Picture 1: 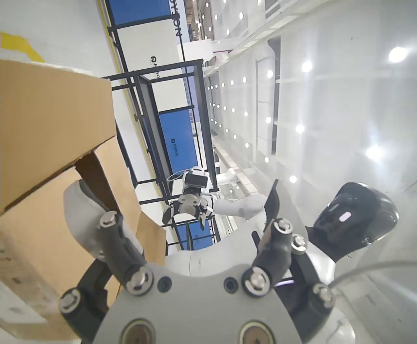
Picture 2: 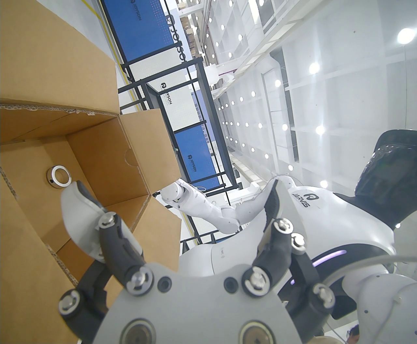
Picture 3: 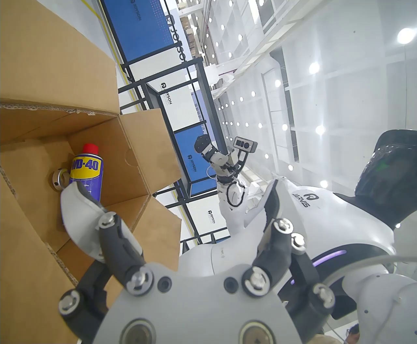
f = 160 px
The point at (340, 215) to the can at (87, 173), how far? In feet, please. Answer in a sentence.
I get 1.9 feet.
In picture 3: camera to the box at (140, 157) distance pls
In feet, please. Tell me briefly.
Approximately 1.4 feet.
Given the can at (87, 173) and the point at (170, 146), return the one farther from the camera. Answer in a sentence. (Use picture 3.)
The point at (170, 146) lies farther out.
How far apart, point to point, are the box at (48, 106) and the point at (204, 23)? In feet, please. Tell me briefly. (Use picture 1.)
Close to 24.0 feet.
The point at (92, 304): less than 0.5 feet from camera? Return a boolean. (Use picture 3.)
true
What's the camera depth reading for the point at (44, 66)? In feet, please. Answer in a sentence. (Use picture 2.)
Its depth is about 0.6 feet.
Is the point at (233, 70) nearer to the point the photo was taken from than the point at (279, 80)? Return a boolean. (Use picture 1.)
false
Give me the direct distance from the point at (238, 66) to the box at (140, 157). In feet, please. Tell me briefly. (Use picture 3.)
About 22.6 feet, straight-line.
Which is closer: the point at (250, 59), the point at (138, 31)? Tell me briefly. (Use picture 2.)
The point at (138, 31).
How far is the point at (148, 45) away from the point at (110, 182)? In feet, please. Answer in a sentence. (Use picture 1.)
It's about 9.9 feet.
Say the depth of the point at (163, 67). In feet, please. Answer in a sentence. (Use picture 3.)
Its depth is about 8.5 feet.
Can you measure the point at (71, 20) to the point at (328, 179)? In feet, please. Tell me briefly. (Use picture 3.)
Estimated: 21.8 feet.
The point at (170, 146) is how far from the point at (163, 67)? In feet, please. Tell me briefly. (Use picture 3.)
approx 9.1 feet
